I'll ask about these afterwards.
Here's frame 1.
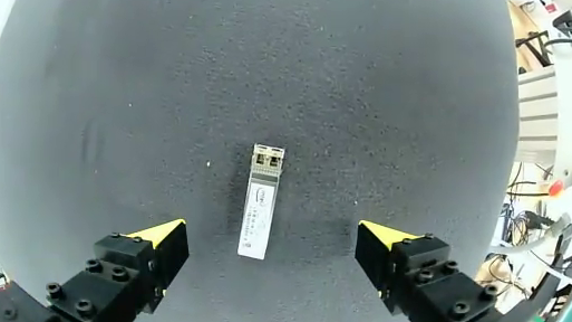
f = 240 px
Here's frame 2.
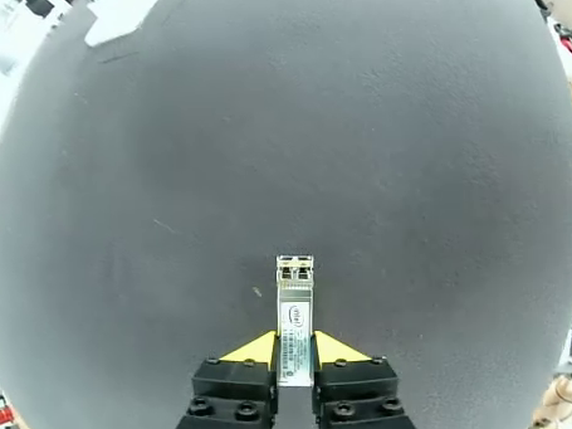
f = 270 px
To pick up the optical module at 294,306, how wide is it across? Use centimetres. 1.4
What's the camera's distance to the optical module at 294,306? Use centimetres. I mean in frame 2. 10.4
